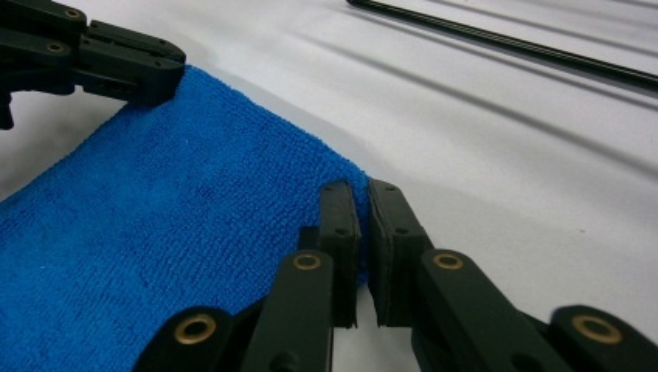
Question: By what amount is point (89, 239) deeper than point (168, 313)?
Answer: 3.1 cm

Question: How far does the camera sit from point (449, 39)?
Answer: 13.4 cm

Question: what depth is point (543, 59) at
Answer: 11.8 cm

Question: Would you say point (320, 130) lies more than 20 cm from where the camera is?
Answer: Nope

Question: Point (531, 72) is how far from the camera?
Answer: 11.8 cm

